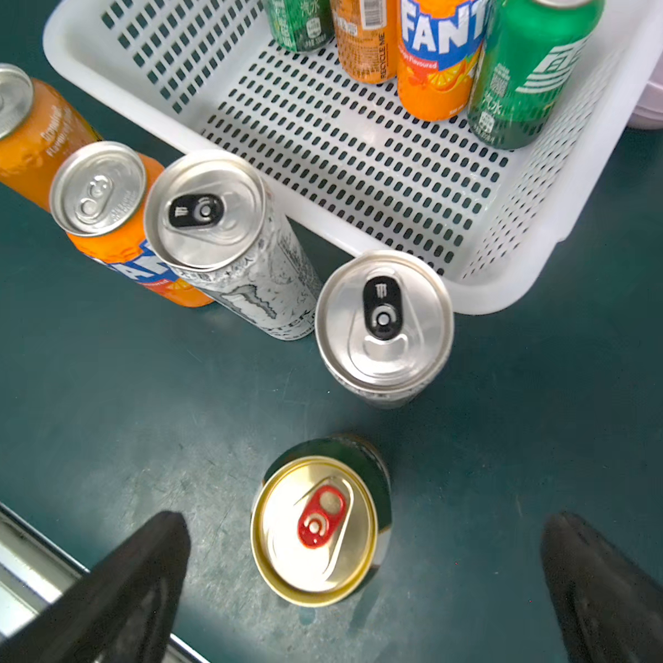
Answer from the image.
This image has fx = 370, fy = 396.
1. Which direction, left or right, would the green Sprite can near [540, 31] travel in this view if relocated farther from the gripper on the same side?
Right.
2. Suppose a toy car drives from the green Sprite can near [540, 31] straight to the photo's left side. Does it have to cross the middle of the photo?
Yes.
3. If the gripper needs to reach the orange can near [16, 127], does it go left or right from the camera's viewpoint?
Left.
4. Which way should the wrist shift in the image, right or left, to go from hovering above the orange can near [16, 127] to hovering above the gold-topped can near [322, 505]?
Right.
